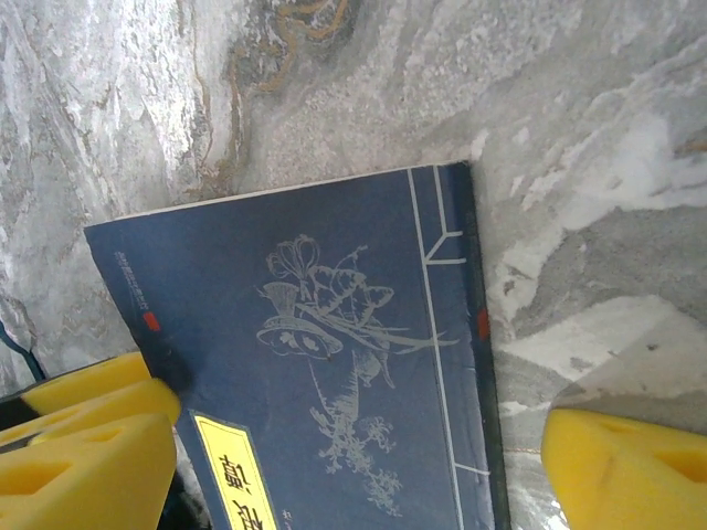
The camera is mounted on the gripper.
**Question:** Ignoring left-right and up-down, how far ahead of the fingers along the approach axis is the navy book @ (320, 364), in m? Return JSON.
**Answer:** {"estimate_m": 0.021}

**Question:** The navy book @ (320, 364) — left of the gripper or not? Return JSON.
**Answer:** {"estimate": true}

